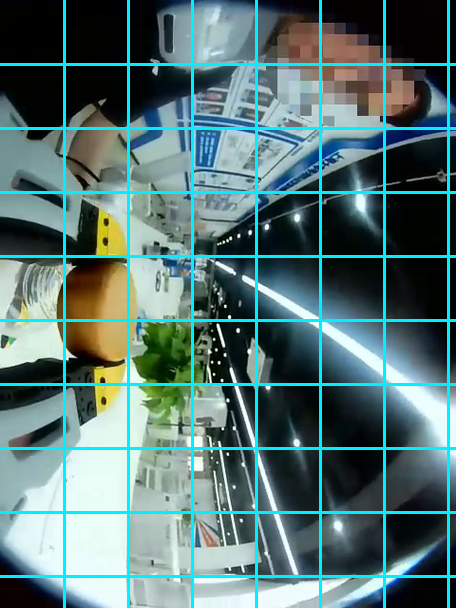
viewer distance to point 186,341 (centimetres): 67
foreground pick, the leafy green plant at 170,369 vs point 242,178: leafy green plant at 170,369
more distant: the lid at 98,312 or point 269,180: point 269,180
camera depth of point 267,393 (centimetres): 388
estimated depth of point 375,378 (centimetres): 158
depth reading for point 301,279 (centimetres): 309
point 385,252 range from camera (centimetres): 150
